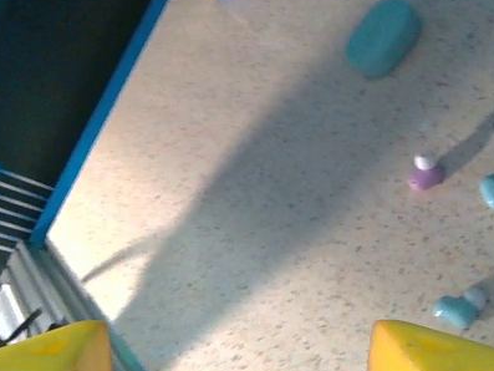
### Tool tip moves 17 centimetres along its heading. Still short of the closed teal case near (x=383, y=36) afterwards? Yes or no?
Yes

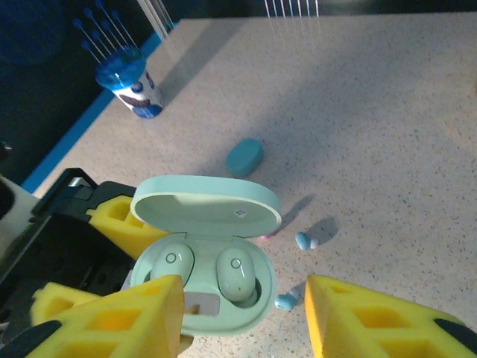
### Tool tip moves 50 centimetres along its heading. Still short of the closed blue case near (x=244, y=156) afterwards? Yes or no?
No

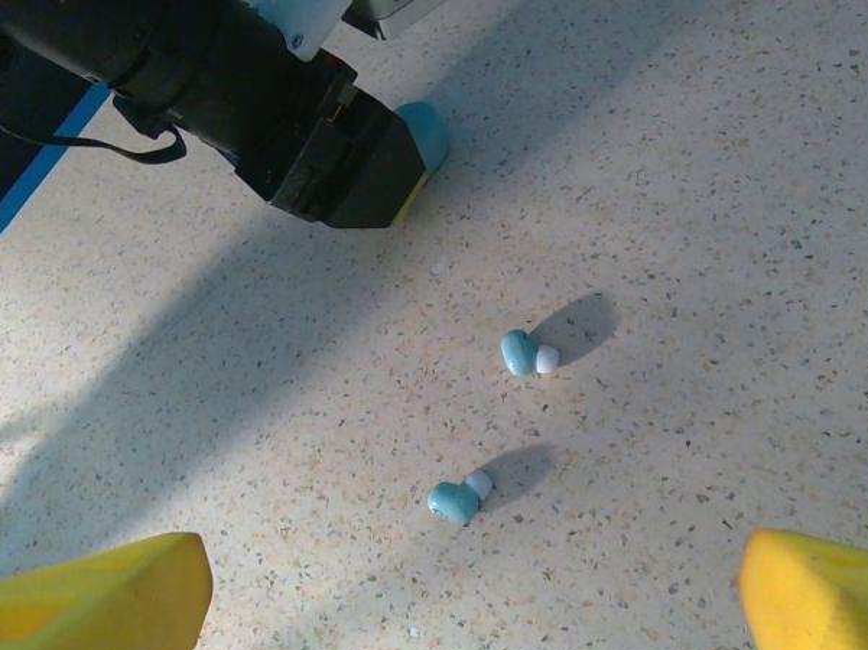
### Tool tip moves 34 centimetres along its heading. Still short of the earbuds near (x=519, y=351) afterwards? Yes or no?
No

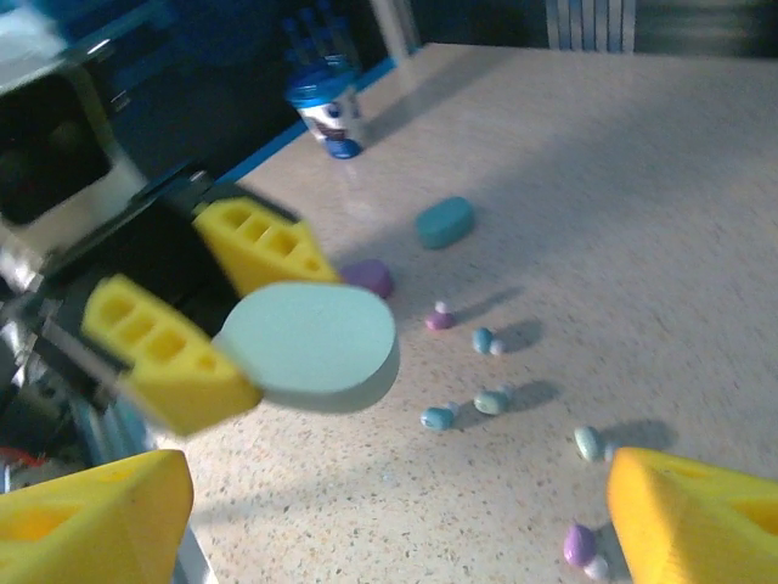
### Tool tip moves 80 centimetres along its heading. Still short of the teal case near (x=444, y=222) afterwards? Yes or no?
No

